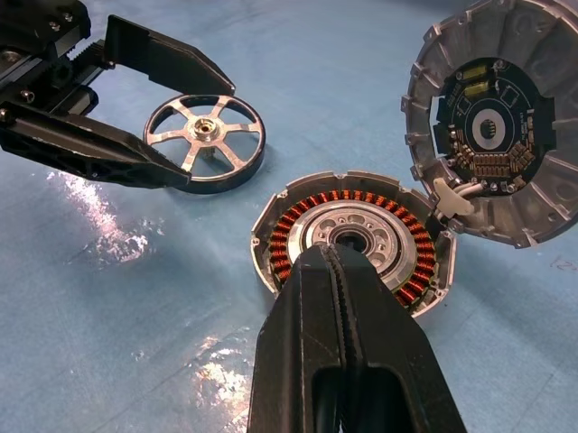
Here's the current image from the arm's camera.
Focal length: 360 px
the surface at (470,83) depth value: 0.145 meters
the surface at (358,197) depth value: 0.199 meters
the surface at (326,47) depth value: 0.403 meters
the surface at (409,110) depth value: 0.177 meters
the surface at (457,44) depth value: 0.141 meters
